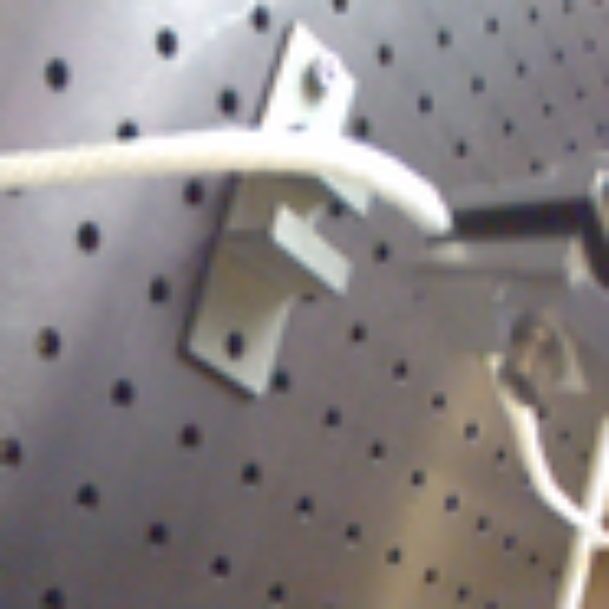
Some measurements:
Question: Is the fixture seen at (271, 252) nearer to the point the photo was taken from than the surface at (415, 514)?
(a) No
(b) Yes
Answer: b

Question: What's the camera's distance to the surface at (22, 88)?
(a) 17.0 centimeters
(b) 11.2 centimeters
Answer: a

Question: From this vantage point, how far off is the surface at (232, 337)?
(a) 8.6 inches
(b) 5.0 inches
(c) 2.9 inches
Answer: a

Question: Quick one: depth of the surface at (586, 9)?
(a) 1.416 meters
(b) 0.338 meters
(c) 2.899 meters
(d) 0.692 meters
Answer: b

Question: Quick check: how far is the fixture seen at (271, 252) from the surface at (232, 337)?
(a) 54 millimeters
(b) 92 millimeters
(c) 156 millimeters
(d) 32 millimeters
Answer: d

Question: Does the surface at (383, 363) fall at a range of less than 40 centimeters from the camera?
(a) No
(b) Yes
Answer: b

